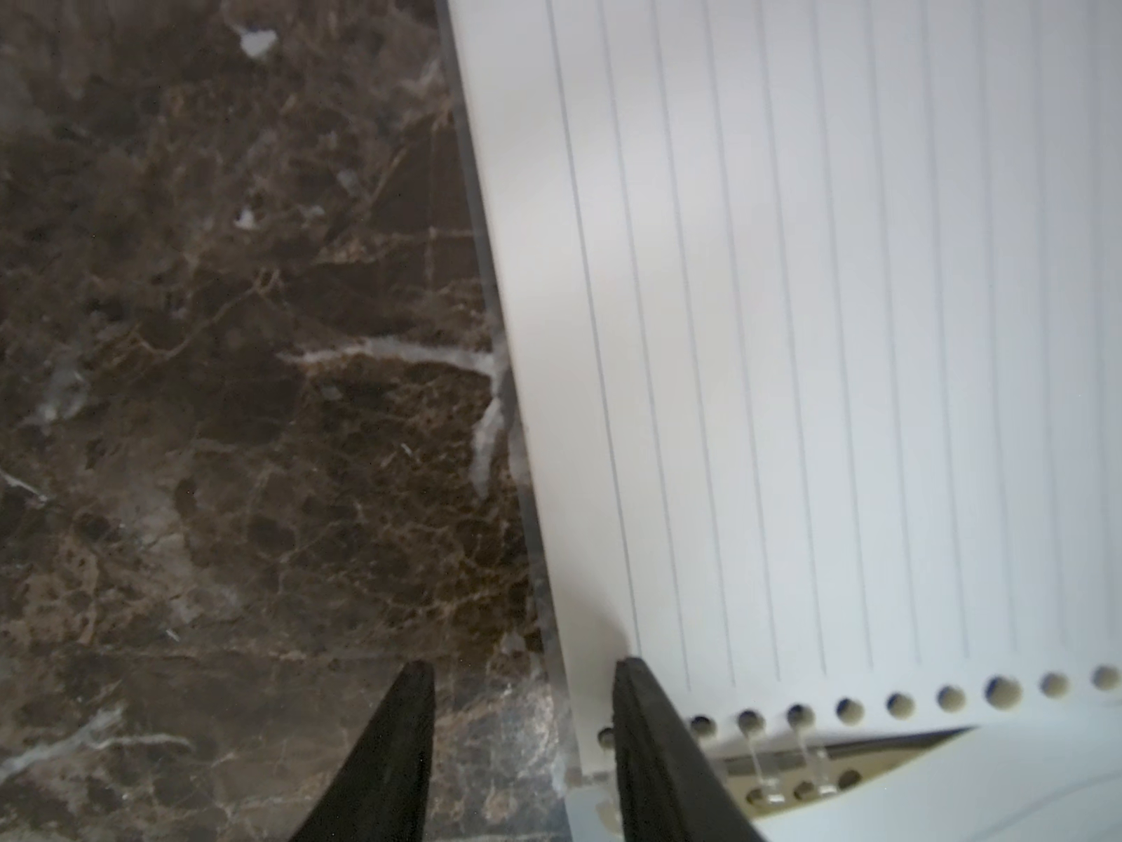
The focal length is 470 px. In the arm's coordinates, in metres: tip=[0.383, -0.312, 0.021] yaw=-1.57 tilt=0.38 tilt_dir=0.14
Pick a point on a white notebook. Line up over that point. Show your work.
White notebook: pixel (846, 220)
Going straight down, the gripper lands at: (524, 662)
Offset right in the picture ≈ 0.058 m
Offset up in the picture ≈ 0.084 m
Picture right, in the arm's axes = (cos(yaw), sin(yaw)) = (cos(-1.57), sin(-1.57)) = (0.001, -1.000)
Picture up, in the arm's axes = (-sin(yaw), cos(yaw)) = (1.000, 0.001)
Move = offset right × picture right + offset up × picture up = 0.058 × (0.001, -1.000) + 0.084 × (1.000, 0.001) = (0.084, -0.058) m
Target = tip + move = (0.383, -0.312) + (0.084, -0.058) = (0.467, -0.370) m
Length of the move = √(0.084² + (-0.058)²) = 0.102 m
Already lined up (within 0.02 m)? 0.102 ≥ 0.02, so no
